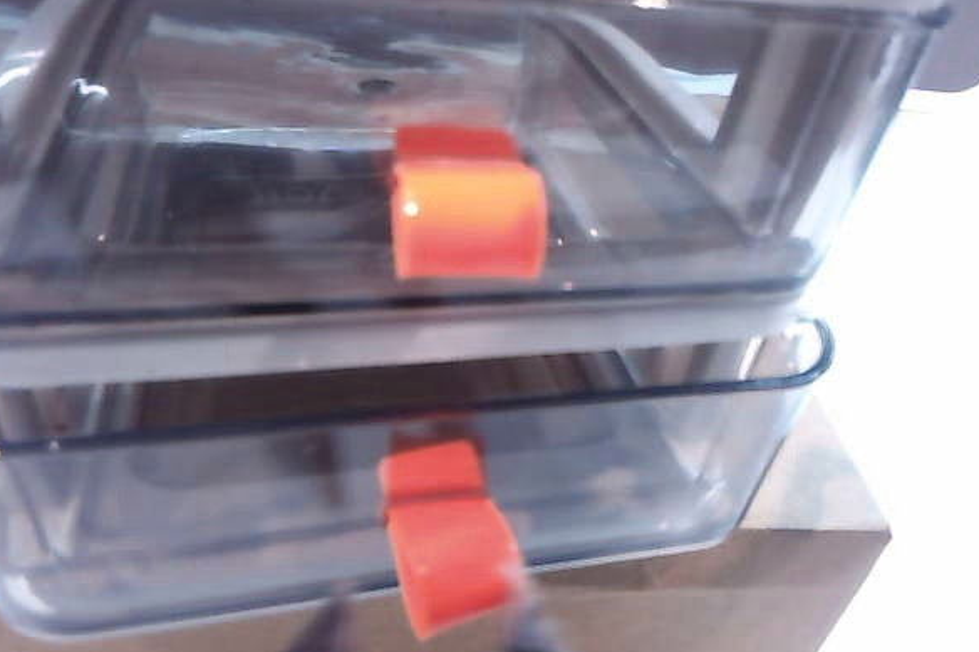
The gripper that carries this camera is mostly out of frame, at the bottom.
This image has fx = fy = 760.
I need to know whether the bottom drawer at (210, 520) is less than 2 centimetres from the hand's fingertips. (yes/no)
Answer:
No.
